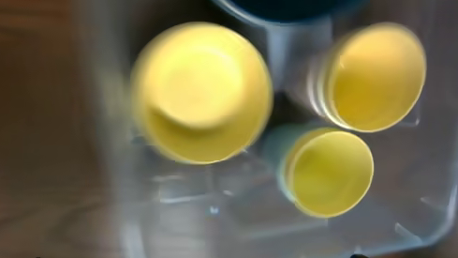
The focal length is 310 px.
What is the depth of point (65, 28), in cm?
29.6
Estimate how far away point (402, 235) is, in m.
0.43
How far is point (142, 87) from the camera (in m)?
0.27
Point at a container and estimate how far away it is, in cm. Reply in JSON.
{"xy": [214, 229], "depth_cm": 38.6}
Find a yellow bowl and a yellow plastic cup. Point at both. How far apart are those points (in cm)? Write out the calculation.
Yellow bowl: at (201, 83), depth ≈ 30.6 cm
Yellow plastic cup: at (319, 159), depth ≈ 29.9 cm
Difference across the image ≈ 13.9 cm
Depth difference = 30.6 - 29.9 = 0.7 cm
Total distance = √(difference across the image² + depth difference²) = √(13.9² + 0.7²) = 13.9 cm
